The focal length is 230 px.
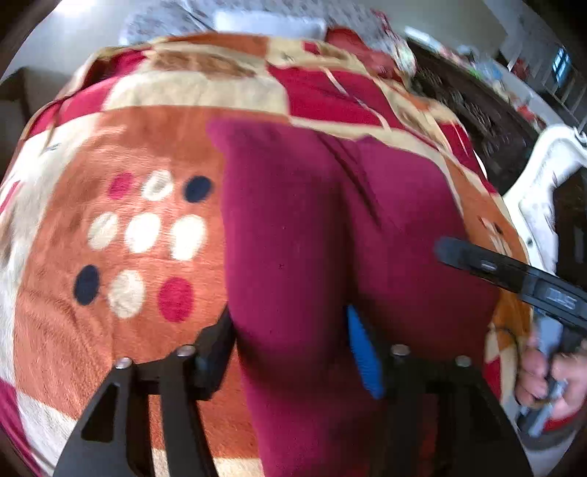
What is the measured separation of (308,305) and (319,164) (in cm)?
9.6

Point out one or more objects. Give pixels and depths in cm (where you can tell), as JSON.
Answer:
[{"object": "white plastic chair", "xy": [543, 191]}, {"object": "patterned blanket", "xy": [147, 139], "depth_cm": 18.7}, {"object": "maroon garment", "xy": [312, 228], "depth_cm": 11.7}]

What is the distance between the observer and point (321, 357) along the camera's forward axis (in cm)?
9.6

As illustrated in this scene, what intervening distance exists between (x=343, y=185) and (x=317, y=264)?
65 mm

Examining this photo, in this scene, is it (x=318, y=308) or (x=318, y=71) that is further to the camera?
(x=318, y=71)

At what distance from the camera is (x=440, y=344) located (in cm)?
10.9

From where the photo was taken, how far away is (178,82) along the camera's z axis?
0.201 metres

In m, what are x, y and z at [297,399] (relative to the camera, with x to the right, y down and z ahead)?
(0.002, 0.072, 0.088)

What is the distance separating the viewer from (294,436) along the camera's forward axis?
0.264 feet

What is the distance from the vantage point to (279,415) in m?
0.085

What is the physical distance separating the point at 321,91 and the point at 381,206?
0.837ft

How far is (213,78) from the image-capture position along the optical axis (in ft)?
0.721

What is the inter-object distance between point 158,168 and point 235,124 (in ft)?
0.296

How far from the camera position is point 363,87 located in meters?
0.350

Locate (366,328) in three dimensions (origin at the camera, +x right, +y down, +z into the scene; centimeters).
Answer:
(3.2, 3.5, 8.9)

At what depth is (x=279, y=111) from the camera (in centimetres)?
23.2

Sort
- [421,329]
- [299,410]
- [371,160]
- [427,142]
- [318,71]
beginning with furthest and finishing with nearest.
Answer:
[318,71] > [427,142] > [371,160] > [421,329] > [299,410]

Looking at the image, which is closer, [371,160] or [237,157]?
[237,157]
